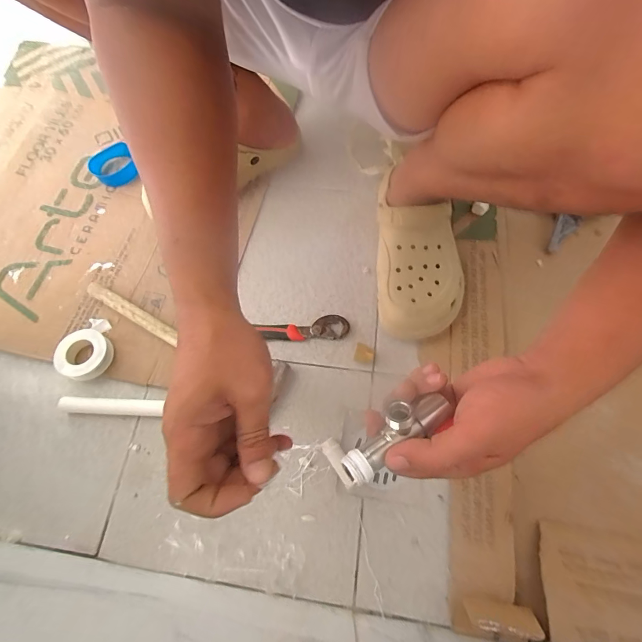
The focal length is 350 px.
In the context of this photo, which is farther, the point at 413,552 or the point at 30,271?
the point at 30,271

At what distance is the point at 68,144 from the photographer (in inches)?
24.36

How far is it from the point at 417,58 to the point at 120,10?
20.9cm

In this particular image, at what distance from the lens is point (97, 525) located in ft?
1.37

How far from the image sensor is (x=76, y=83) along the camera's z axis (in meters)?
0.65

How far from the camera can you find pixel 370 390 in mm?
469

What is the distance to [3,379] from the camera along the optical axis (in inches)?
19.07

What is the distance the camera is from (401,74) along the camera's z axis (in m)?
0.27

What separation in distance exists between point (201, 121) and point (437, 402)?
279 millimetres

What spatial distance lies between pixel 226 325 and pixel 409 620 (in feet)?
1.24

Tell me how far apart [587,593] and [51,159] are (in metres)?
0.95

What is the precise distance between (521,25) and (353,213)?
42.5 centimetres

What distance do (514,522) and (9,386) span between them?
2.168ft

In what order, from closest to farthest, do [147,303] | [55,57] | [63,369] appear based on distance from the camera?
[63,369] < [147,303] < [55,57]

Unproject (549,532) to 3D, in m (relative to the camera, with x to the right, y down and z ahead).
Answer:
(0.251, 0.232, 0.387)

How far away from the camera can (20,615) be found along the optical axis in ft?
0.93

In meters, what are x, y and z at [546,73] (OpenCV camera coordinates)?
(0.103, -0.114, 0.162)

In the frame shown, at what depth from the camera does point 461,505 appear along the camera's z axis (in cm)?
40.5

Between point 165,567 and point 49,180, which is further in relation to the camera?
point 49,180

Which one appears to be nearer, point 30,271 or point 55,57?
point 30,271

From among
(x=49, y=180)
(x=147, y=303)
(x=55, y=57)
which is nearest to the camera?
(x=147, y=303)

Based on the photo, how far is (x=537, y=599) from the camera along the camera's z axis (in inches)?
13.86

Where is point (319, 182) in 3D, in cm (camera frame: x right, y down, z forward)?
(-0.2, -23.9, 60.8)
